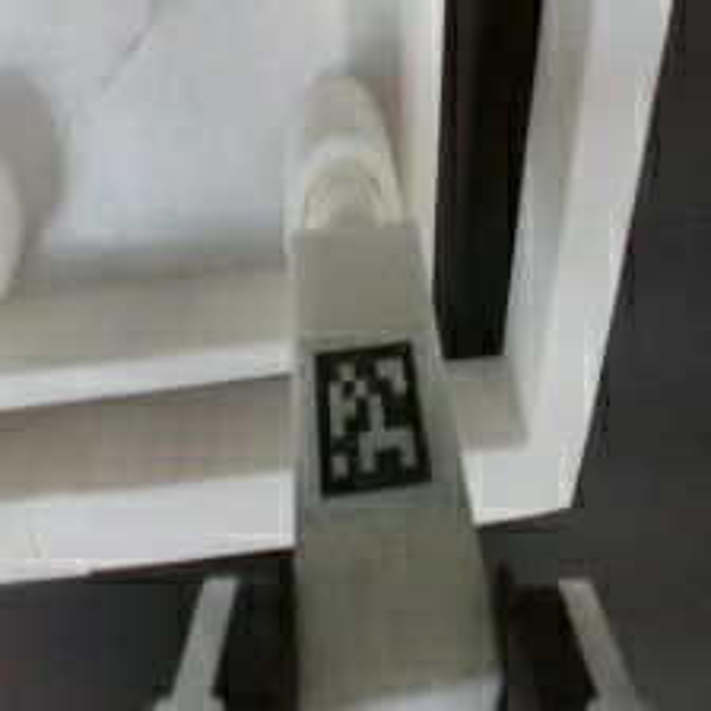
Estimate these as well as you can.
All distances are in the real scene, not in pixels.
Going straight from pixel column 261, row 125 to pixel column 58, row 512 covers 97 mm.
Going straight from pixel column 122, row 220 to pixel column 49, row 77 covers 29 mm.
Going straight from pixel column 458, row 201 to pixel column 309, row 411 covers 99 mm.
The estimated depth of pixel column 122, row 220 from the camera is 160 mm.
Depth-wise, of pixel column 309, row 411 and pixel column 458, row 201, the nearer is pixel column 309, row 411.
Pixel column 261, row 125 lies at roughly 154 mm from the camera.
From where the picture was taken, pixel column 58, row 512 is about 164 mm away.
